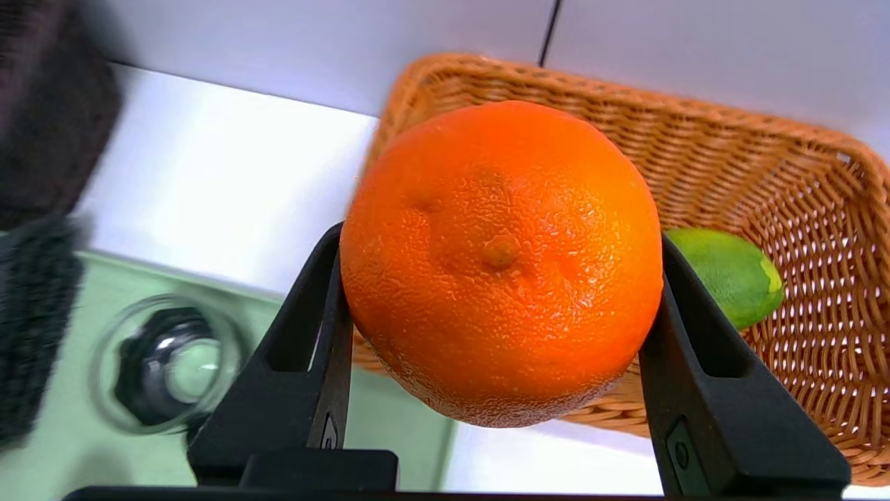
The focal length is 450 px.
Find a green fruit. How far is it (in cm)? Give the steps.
Location: (730, 274)
Edge pixels: (704, 229), (768, 315)
Span in the image = √((768 − 704)² + (315 − 229)²) = 107 px
Actual span ≈ 5.8 cm
Distance = focal length × actual span ÷ span in the image = 450 × 5.8 ÷ 107 = 24.4 cm
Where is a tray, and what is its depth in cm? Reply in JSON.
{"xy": [56, 459], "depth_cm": 27.7}
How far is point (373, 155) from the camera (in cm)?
25.4
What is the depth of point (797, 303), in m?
0.281
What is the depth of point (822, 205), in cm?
27.8
